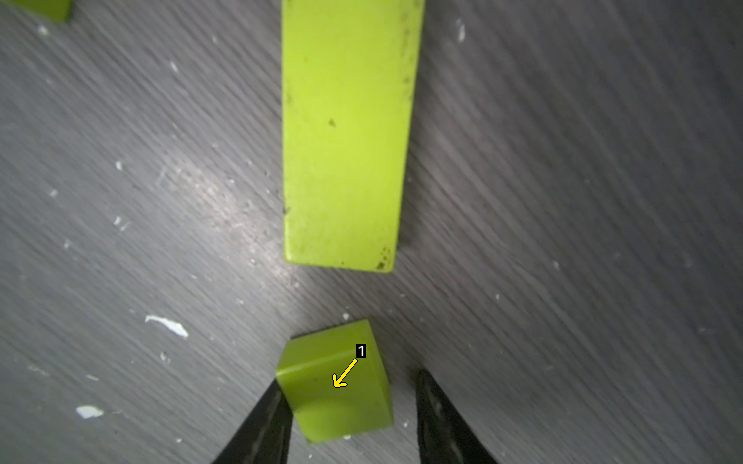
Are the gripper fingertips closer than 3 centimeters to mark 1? yes
